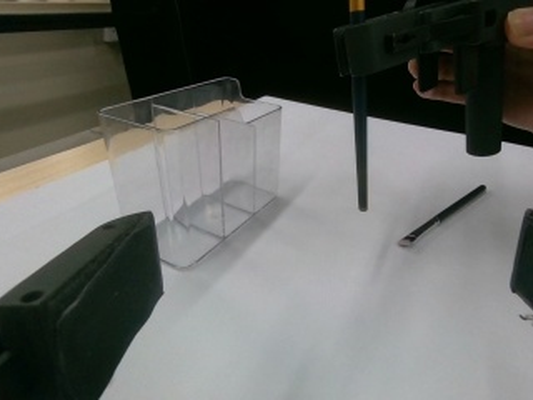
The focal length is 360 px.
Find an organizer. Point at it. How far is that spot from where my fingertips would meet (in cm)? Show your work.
Where the fingertips would meet: pixel (331, 224), depth ≈ 11.4 cm
Organizer: pixel (192, 137), depth ≈ 21.1 cm
Forward = object depth - fingertip depth = 21.1 - 11.4 = 9.7 cm
Right of the fingertips ≈ -7.3 cm
Down from the fingertips ≈ -4.4 cm
Total distance = √(forward² + right² + down²) = √(9.7² + (-7.3)² + (-4.4)²) = 12.9 cm
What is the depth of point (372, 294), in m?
0.240
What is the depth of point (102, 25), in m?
1.173
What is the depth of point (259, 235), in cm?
28.7
